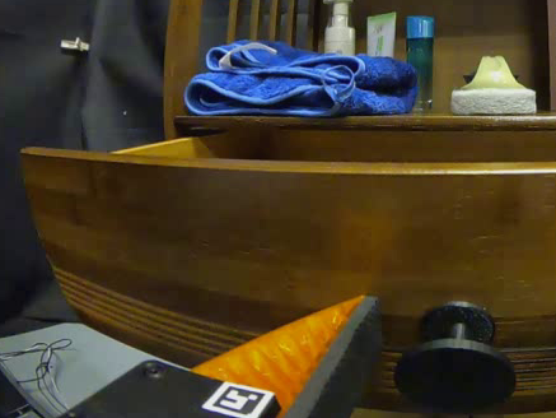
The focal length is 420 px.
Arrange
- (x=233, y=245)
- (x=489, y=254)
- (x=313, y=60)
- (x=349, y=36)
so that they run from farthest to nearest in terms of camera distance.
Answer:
(x=349, y=36) > (x=313, y=60) > (x=233, y=245) > (x=489, y=254)

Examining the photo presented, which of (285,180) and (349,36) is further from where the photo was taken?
(349,36)

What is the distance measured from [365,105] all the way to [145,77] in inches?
41.82

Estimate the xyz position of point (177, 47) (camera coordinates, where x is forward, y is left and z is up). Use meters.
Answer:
(0.367, 0.109, 0.159)

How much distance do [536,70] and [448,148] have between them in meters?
0.355

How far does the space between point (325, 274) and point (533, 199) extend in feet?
0.258

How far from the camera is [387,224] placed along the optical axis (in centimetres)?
13.3

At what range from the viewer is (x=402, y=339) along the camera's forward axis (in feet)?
0.484

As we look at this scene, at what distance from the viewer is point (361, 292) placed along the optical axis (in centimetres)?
14.6

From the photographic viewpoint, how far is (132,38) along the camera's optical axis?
1172 millimetres

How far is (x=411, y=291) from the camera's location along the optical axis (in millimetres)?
138

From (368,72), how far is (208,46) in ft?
2.891

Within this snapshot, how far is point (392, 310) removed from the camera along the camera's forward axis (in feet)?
0.473

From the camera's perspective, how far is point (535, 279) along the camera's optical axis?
0.118 m

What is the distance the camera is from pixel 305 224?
0.146m

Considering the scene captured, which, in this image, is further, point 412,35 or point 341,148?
point 412,35

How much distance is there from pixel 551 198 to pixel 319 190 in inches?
2.96

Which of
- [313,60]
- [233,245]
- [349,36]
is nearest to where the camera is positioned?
[233,245]

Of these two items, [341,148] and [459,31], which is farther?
[459,31]

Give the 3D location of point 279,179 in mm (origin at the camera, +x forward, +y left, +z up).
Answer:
(145, -1, 11)

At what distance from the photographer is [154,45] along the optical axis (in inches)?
45.30

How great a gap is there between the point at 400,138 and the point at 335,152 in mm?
60

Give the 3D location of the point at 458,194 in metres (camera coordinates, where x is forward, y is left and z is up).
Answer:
(0.119, -0.055, 0.005)
